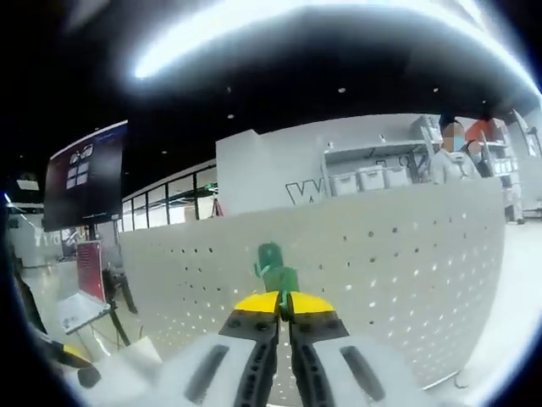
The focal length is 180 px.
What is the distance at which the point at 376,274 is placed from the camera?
0.153 metres

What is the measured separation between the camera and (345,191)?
6.368ft

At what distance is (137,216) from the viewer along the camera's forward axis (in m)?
4.437

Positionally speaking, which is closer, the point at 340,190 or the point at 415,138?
the point at 340,190

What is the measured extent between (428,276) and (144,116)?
3.004m

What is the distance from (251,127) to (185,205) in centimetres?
262.3

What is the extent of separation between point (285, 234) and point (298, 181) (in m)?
2.573

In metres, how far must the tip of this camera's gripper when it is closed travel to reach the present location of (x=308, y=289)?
0.053

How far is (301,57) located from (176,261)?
7.034ft

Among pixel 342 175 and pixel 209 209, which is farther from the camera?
pixel 209 209

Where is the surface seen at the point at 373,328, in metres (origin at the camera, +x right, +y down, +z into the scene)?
(0.103, 0.135, 0.149)

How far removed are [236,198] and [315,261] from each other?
272.7 centimetres

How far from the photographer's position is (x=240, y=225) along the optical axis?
190 mm

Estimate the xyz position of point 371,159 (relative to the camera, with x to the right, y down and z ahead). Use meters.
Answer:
(1.337, -0.726, 2.375)

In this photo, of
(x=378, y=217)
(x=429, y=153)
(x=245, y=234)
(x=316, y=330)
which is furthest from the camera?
(x=429, y=153)

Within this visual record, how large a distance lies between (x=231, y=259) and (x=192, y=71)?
2.171 metres

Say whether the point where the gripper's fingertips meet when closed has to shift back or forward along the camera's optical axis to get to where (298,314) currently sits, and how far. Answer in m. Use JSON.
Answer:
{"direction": "back", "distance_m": 0.050}

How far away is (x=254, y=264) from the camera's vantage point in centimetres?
18.5

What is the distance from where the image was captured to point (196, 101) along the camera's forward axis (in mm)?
1874

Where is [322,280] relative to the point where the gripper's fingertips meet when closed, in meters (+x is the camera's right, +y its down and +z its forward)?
(0.029, 0.016, 0.039)

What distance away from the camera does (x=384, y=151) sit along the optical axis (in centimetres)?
205.3

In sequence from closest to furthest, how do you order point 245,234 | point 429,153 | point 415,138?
point 245,234 → point 429,153 → point 415,138

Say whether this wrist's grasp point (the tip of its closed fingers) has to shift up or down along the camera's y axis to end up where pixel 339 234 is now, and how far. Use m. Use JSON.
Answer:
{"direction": "up", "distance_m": 0.031}

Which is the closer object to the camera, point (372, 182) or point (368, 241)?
point (368, 241)

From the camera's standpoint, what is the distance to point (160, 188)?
424.6 cm

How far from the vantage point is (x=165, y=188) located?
4.185 meters

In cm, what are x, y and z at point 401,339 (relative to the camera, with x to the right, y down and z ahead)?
(14.8, 16.1, 13.7)
